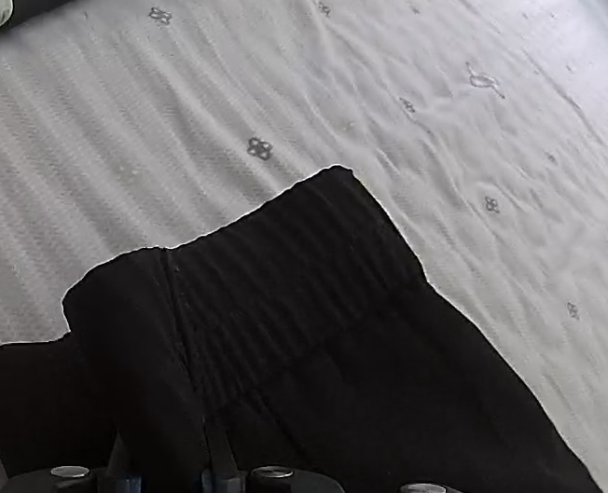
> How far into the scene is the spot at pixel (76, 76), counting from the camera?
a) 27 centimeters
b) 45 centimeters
a
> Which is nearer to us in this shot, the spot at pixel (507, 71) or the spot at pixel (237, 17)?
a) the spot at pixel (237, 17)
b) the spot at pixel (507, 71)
a
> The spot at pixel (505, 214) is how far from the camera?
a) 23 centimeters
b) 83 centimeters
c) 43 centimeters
c
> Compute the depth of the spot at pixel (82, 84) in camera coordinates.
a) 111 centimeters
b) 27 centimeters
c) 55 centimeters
b
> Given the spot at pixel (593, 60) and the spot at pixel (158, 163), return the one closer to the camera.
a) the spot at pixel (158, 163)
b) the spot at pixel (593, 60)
a
